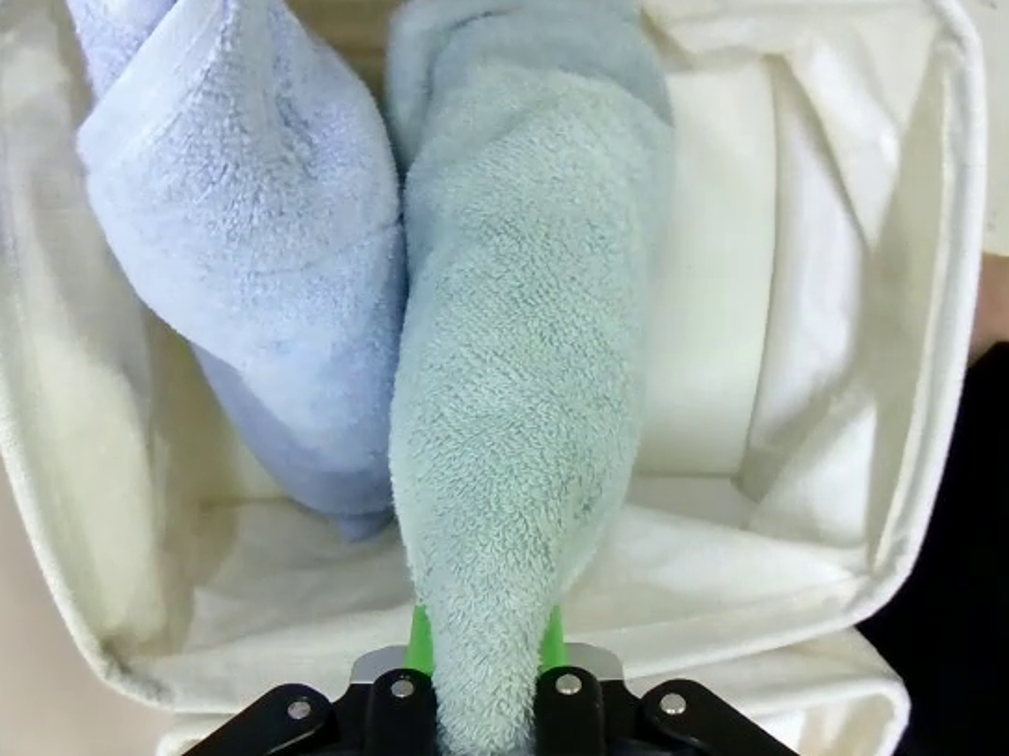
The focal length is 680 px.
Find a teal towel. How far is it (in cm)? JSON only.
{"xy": [532, 129], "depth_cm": 16.3}
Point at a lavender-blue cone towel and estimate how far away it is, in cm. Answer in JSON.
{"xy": [235, 145], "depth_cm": 13.4}
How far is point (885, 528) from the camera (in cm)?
21.4
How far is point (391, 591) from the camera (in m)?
0.221
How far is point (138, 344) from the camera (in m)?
0.201
